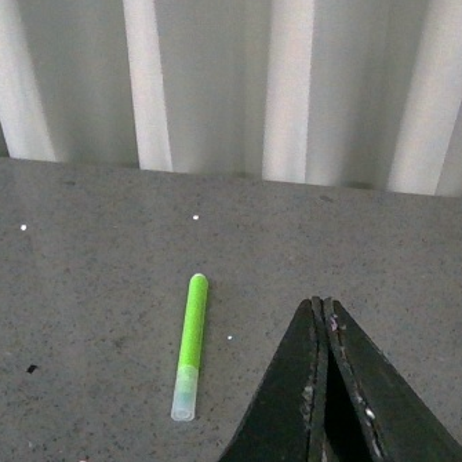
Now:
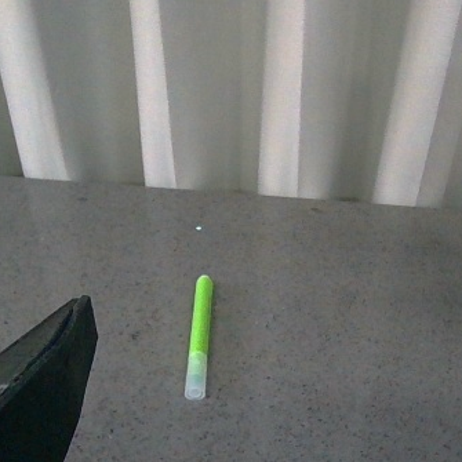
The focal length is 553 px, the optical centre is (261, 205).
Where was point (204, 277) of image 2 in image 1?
[199, 276]
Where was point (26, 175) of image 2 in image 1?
[12, 155]
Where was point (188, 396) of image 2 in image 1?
[175, 417]
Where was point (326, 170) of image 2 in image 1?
[337, 155]
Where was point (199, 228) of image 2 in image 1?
[196, 217]
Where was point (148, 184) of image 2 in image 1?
[142, 166]
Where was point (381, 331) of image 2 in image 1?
[395, 342]
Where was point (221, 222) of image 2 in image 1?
[220, 211]
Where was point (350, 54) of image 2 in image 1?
[367, 26]
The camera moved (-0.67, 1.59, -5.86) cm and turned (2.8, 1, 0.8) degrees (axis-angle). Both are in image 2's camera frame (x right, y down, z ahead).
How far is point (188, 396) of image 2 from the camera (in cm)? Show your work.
In image 1: (175, 417)
Lens distortion: small
Without the rotation = (175, 417) rotated by (-2.8, -1, -0.8) degrees = (166, 451)
Parallax in y = 451 − 396 = 55 px
Pixels from centre = 451 − 205 = 246 px
Depth = (focal length × move down − pixels from centre × move ahead) ÷ parallax = (553 × 1.59 − 246 × (-5.86)) ÷ 55 = (879.27 − (-1441.56)) ÷ 55 = 2320.83 ÷ 55 = 42.2 cm
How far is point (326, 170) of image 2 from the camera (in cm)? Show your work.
In image 1: (337, 155)
Lens distortion: small
Without the rotation = (337, 155) rotated by (-2.8, -1, -0.8) degrees = (326, 181)
Parallax in y = 181 − 170 = 11 px
Pixels from centre = 181 − 205 = -24 px
Depth = (focal length × move down − pixels from centre × move ahead) ÷ parallax = (553 × 1.59 − (-24) × (-5.86)) ÷ 11 = (879.27 − 140.64) ÷ 11 = 738.63 ÷ 11 = 67.1 cm
